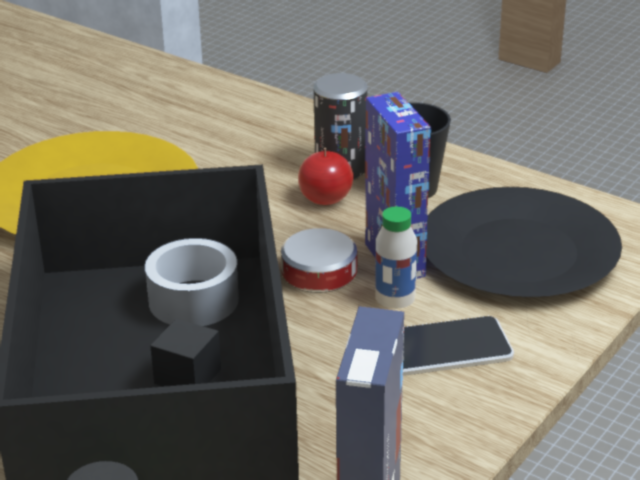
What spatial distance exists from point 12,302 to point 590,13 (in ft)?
9.264

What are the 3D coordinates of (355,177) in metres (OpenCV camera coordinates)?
(0.044, -0.078, 1.691)

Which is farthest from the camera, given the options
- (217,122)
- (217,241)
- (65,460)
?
(217,122)

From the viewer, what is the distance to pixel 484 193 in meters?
1.633

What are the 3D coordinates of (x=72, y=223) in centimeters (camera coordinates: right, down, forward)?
(-27.3, -1.8, 149.9)

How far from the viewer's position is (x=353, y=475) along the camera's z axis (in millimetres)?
1121

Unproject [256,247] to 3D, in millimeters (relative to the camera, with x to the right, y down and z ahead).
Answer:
(-72, 9, 1543)

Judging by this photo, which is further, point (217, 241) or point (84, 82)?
point (84, 82)

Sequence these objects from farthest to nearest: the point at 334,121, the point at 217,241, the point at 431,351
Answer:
the point at 334,121 > the point at 217,241 > the point at 431,351

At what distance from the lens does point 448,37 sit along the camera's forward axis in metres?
3.693

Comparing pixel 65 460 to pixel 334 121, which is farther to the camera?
pixel 334 121

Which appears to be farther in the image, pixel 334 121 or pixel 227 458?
pixel 334 121

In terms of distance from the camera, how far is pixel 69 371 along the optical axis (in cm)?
138.2

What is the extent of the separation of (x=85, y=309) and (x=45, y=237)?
9.9 centimetres

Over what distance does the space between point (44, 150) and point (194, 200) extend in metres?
0.328

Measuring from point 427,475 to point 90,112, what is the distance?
0.832 m

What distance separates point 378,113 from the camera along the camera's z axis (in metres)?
1.443

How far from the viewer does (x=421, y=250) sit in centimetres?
149.5

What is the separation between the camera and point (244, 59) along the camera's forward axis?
11.798 feet

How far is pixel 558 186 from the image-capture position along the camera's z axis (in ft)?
5.505

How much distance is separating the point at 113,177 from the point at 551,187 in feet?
1.796

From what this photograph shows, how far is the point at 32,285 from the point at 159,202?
171 mm

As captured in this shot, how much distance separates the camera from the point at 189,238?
1.526m
